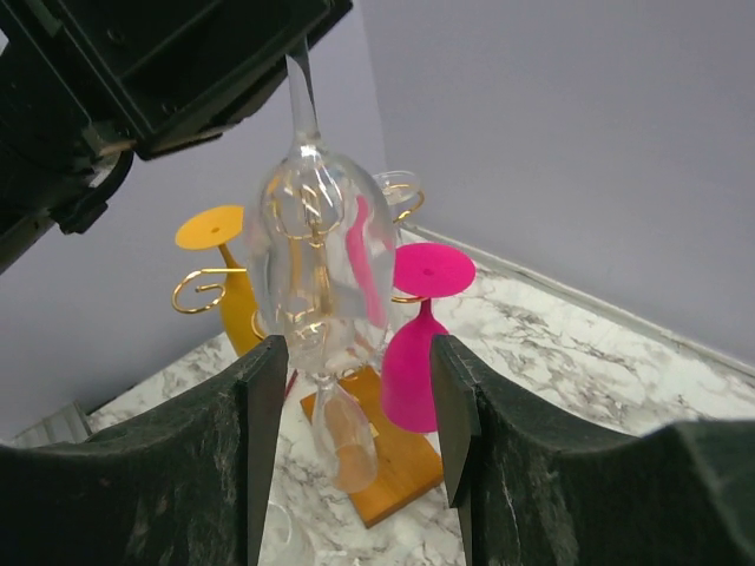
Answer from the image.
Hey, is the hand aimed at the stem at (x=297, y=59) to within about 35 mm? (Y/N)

N

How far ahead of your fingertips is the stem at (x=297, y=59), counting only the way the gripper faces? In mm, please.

89 mm

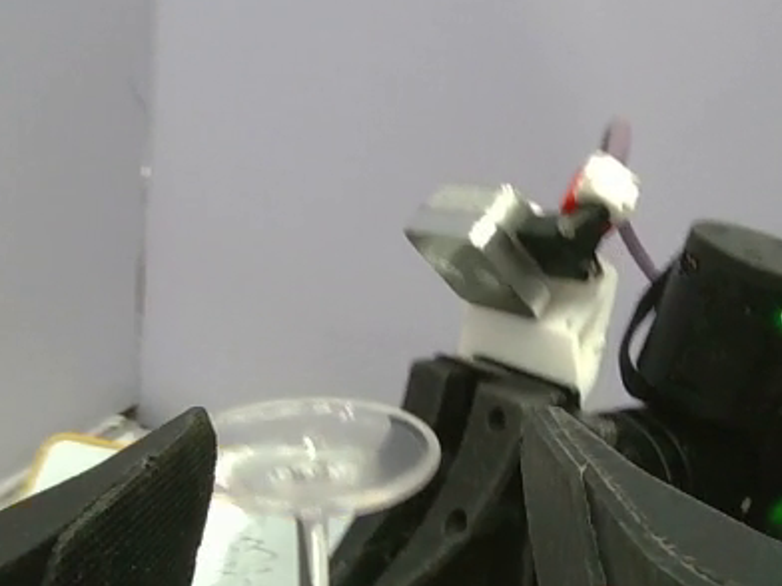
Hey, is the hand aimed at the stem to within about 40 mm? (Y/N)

N

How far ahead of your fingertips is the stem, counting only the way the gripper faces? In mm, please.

12 mm

